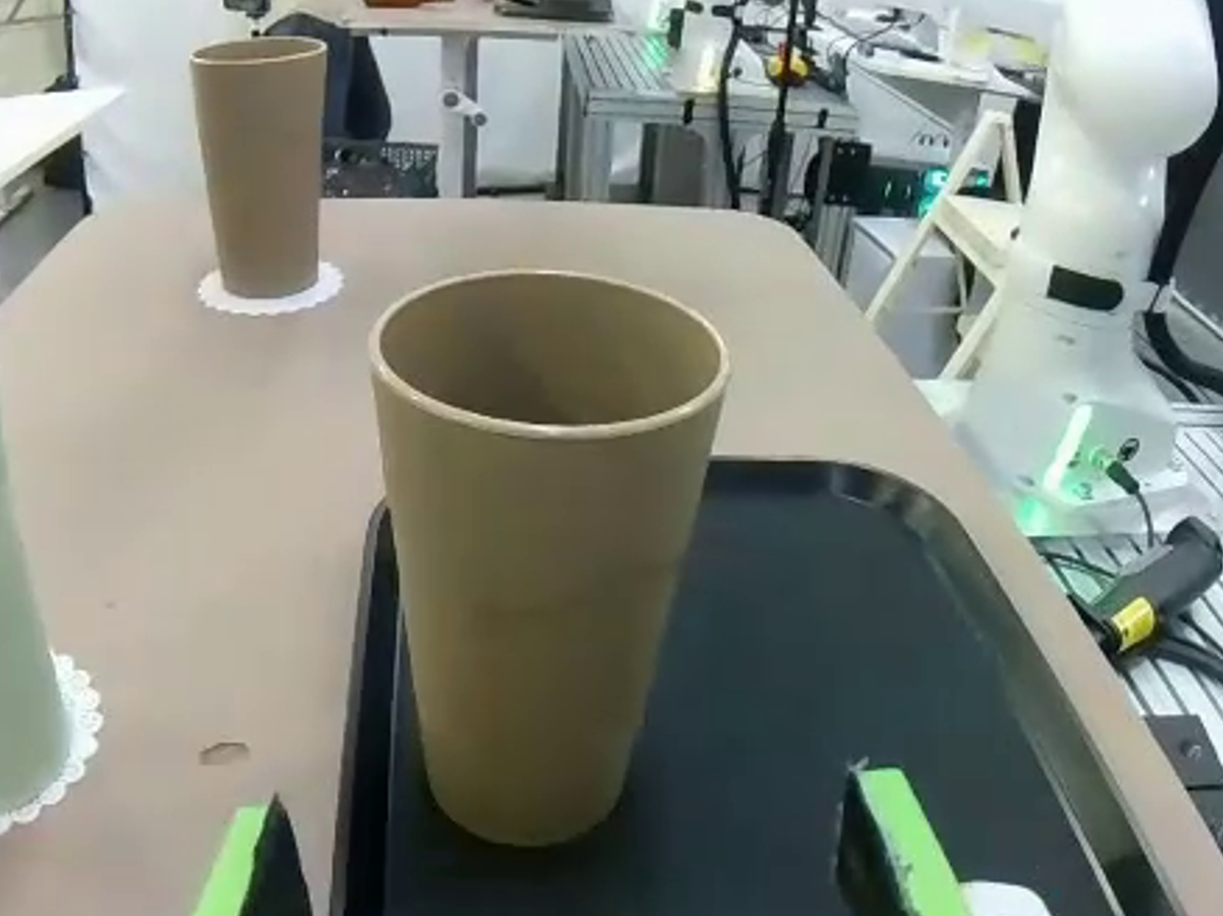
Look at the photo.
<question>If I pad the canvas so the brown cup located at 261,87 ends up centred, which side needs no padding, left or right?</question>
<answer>right</answer>
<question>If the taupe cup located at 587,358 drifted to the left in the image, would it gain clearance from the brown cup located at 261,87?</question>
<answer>no</answer>
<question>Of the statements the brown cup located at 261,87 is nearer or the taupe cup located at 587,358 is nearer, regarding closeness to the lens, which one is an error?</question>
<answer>the brown cup is nearer</answer>
